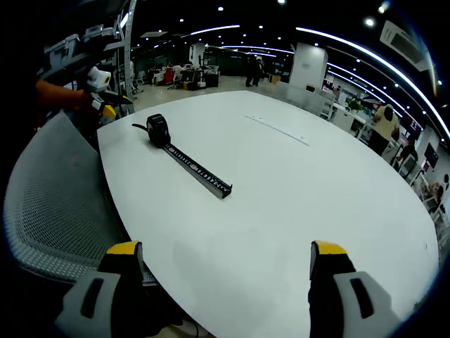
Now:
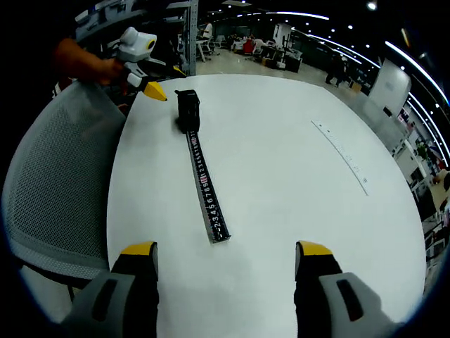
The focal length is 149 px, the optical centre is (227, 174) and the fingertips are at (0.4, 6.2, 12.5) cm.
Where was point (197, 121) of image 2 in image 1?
[168, 137]
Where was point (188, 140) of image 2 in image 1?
[167, 151]
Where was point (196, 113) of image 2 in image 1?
[166, 131]
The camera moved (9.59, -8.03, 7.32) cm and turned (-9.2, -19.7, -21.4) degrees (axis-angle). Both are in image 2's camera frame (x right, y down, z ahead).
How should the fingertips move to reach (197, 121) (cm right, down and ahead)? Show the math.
In image 1: (168, 137)
Lens distortion: small
Corrected for the turn = (168, 137) rotated by (9.2, 19.7, 21.4) degrees = (241, 104)
Disparity in x = 241 - 197 = 44 px
Pixels from centre = 241 - 227 = 14 px
Depth = (focal length * move right - pixels from centre * move ahead) / disparity = (149 * 9.59 - 14 * 7.32) / 44 = (1428.91 - 102.48) / 44 = 1326.43 / 44 = 30.1 cm
Right of the camera: about -6.5 cm
Down from the camera: about -11.5 cm
From the fingertips = (right, down, depth) - fingertips = (-6.5, -11.5, 30.1) - (0.4, 6.2, 12.5) = (-6.9, -17.7, 17.6) cm
Is that point where the fingertips would close? no
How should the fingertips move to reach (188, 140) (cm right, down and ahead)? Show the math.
In image 1: (167, 151)
Lens distortion: small
Corrected for the turn = (167, 151) rotated by (9.2, 19.7, 21.4) degrees = (235, 117)
Disparity in x = 235 - 188 = 47 px
Pixels from centre = 235 - 227 = 8 px
Depth = (focal length * move right - pixels from centre * move ahead) / disparity = (149 * 9.59 - 8 * 7.32) / 47 = (1428.91 - 58.56) / 47 = 1370.35 / 47 = 29.2 cm
Right of the camera: about -7.9 cm
Down from the camera: about -7.0 cm
From the fingertips = (right, down, depth) - fingertips = (-7.9, -7.0, 29.2) - (0.4, 6.2, 12.5) = (-8.3, -13.2, 16.7) cm
Is that point where the fingertips would close? no
